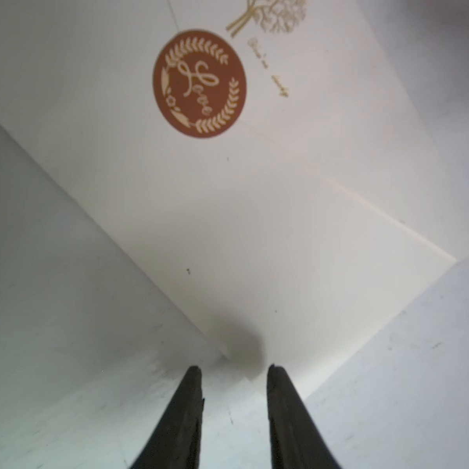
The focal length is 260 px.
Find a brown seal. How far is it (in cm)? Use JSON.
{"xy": [199, 72], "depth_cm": 8.5}
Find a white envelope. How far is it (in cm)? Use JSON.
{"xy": [293, 223], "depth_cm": 9.7}
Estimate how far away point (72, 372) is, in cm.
9.9
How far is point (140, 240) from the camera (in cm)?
9.2
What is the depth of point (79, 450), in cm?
10.5
